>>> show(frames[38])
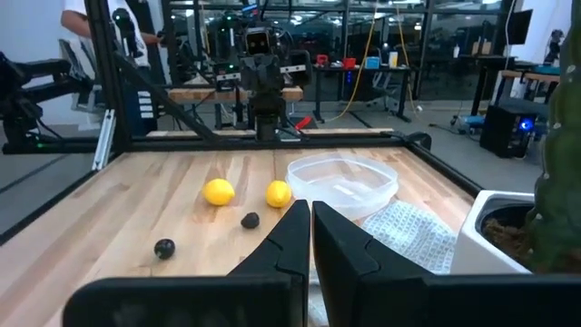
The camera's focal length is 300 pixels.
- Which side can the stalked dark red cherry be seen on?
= left
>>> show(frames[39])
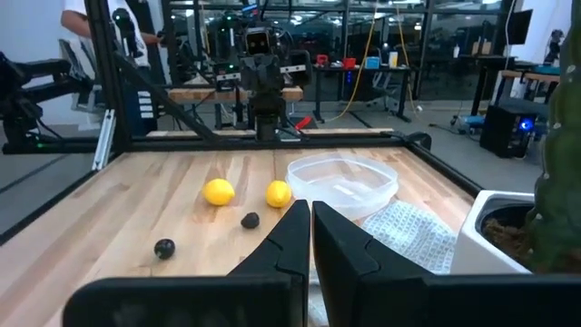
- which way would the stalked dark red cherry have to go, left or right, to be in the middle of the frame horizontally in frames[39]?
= right
